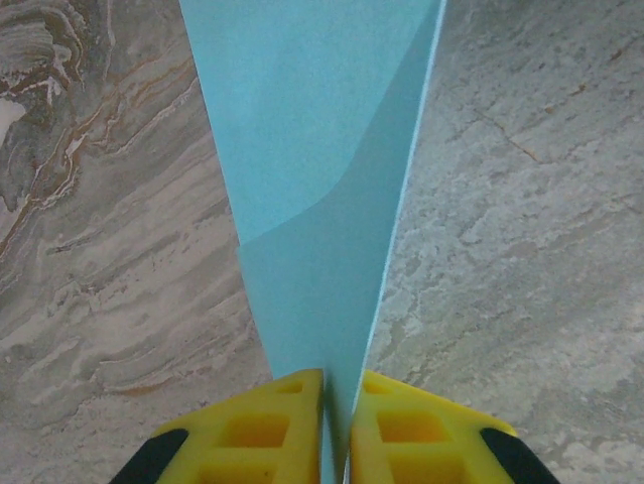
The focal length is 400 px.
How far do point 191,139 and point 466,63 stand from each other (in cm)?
8.3

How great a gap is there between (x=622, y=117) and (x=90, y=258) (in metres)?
0.16

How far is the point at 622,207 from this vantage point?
0.306 ft

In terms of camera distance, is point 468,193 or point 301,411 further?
point 468,193

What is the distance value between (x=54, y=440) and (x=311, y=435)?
0.433ft

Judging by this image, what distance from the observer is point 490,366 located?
102 mm

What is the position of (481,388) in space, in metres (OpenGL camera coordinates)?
(0.042, -0.039, -0.103)

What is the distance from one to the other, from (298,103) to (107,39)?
3.01 inches

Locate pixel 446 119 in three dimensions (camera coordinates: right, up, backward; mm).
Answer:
(33, 32, -104)

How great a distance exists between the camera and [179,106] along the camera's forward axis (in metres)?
0.13

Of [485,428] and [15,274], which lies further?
[15,274]

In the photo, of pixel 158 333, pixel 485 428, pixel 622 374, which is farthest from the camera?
pixel 158 333

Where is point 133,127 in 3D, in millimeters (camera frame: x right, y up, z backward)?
(-63, 38, -131)

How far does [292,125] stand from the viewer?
111 millimetres

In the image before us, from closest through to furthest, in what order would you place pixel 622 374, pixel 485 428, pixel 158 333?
pixel 485 428 → pixel 622 374 → pixel 158 333

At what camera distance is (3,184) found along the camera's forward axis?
0.15 meters

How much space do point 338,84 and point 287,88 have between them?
1.4 cm

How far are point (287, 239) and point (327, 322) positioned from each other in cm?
2.6

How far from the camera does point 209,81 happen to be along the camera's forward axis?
122 millimetres

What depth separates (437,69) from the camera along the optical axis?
0.10 metres

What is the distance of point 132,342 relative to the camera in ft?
0.44

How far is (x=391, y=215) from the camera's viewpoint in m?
0.11

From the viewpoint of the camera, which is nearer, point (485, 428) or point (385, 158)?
point (485, 428)
